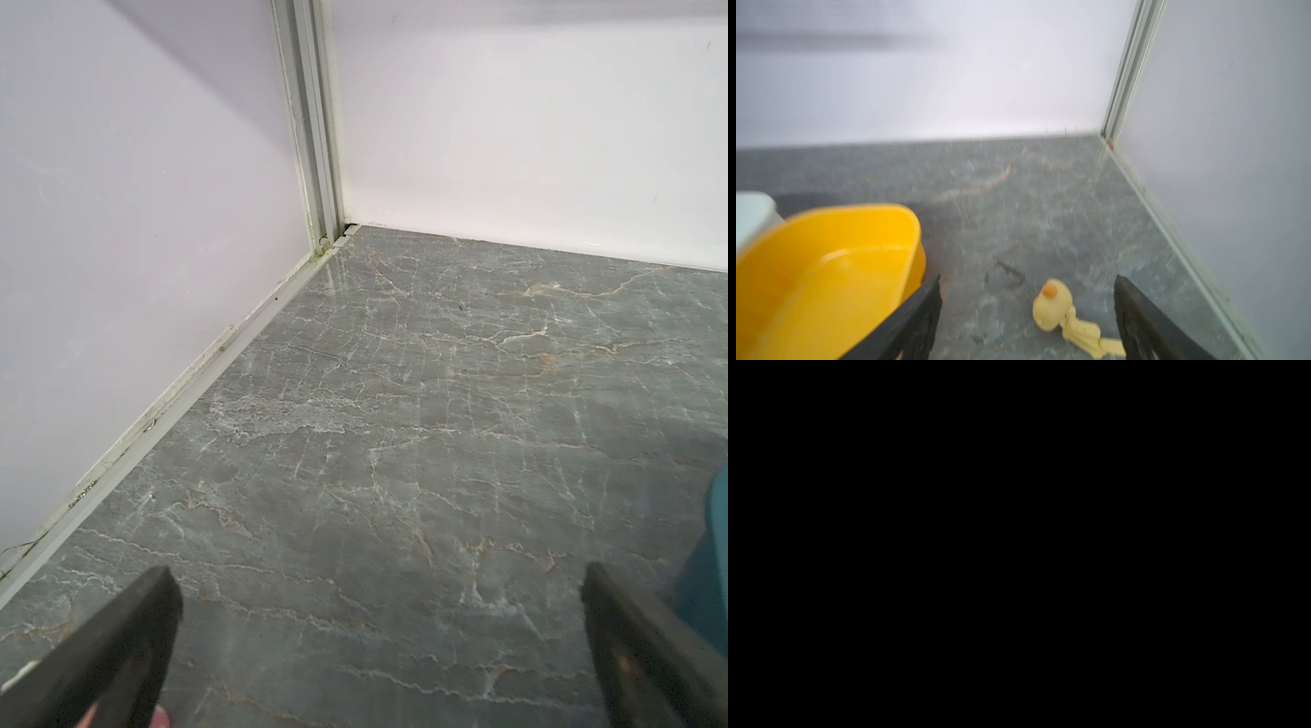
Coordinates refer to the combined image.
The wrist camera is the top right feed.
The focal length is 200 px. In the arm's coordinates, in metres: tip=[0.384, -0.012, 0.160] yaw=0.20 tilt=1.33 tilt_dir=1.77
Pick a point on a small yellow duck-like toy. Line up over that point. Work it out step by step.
Small yellow duck-like toy: at (1053, 306)
Where the gripper would land: (1024, 357)
Offset right in the picture ≈ 0.029 m
Offset up in the picture ≈ 0.030 m
Picture right, in the arm's axes = (cos(yaw), sin(yaw)) = (cos(0.20), sin(0.20)) = (0.980, 0.199)
Picture up, in the arm's axes = (-sin(yaw), cos(yaw)) = (-0.199, 0.980)
Move = offset right · picture right + offset up · picture up = 0.029 · (0.980, 0.199) + 0.030 · (-0.199, 0.980) = (0.022, 0.035) m
New position = tip + move = (0.384, -0.012) + (0.022, 0.035) = (0.406, 0.023) m
Distance to move = √(0.022² + 0.035²) = 0.041 m
Already lined up (within 0.02 m)? 0.041 ≥ 0.02, so no
